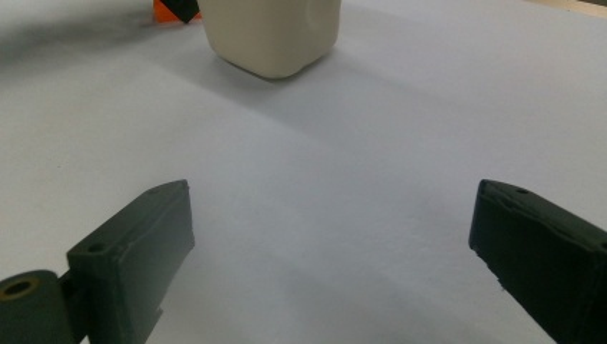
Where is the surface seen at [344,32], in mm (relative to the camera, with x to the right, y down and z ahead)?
(36, -122, 272)

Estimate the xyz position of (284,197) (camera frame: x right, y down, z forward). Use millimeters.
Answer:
(-10, 13, 158)

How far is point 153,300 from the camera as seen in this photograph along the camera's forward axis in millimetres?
70

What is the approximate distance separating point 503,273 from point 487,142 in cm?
12.5

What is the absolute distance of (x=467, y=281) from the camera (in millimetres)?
130

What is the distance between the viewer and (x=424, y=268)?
13.4 cm

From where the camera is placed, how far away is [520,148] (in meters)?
0.181

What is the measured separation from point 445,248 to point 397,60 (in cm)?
15.9

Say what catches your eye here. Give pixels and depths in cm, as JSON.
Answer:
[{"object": "cup", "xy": [272, 33], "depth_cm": 19.0}]

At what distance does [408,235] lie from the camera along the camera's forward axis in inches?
5.66

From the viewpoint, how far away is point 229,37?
0.686 ft

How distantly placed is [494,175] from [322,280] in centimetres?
11.1

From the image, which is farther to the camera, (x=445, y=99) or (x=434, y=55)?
(x=434, y=55)

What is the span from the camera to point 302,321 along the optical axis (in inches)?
4.71

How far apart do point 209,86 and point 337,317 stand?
0.171 m

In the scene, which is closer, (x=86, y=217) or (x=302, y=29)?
(x=86, y=217)

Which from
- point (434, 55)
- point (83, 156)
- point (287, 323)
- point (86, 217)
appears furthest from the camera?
point (434, 55)

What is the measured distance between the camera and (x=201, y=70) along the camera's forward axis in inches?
9.12
